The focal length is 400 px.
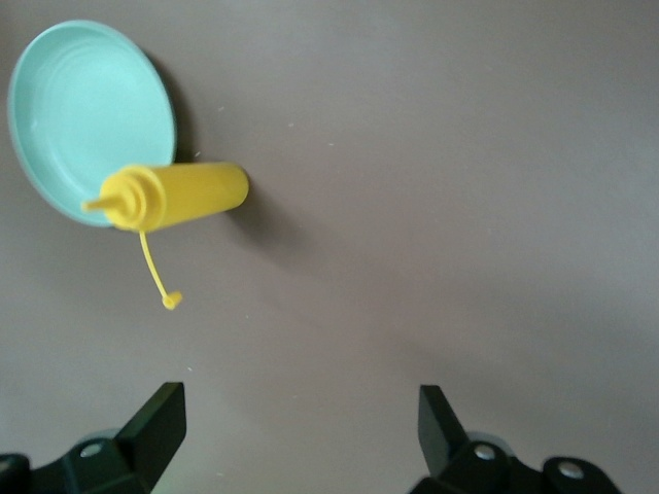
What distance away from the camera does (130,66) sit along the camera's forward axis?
393 mm

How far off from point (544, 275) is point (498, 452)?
0.947ft

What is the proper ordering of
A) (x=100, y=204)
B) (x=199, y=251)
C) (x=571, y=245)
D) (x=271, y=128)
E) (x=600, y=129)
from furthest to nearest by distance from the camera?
(x=199, y=251)
(x=271, y=128)
(x=571, y=245)
(x=600, y=129)
(x=100, y=204)

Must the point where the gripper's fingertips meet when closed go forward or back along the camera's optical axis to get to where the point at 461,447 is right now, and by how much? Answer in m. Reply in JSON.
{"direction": "back", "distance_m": 0.053}

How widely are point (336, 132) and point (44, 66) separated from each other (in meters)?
0.317

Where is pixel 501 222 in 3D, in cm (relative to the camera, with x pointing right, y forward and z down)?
(15.0, 35.0, -2.3)

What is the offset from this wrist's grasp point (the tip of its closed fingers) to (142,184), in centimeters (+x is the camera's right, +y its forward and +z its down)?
(-11.6, 10.3, -10.3)

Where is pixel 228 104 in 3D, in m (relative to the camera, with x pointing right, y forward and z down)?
(-0.101, 0.387, -0.141)

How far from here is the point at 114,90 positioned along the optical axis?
1.338 ft

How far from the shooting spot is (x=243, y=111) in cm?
38.4

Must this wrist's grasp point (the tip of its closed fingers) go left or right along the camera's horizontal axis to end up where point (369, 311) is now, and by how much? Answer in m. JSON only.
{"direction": "right", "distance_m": 0.048}

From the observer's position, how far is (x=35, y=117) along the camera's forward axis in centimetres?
43.2

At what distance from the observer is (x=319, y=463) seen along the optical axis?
1.522ft

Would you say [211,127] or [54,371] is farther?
[54,371]

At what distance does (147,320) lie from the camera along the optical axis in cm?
47.8

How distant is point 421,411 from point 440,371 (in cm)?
27.7

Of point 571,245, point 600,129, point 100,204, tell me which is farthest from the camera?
point 571,245

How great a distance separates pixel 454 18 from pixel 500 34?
0.039 m

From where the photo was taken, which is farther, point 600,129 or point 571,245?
point 571,245

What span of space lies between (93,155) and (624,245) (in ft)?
1.730

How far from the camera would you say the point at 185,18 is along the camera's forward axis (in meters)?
0.377

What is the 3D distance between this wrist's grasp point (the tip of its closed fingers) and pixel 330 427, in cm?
31.7

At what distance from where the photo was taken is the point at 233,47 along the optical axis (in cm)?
37.2

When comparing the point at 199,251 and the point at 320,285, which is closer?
the point at 320,285

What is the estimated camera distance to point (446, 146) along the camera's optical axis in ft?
1.136

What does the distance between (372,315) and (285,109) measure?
21.7cm

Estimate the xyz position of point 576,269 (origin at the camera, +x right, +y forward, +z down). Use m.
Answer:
(0.212, 0.343, 0.018)
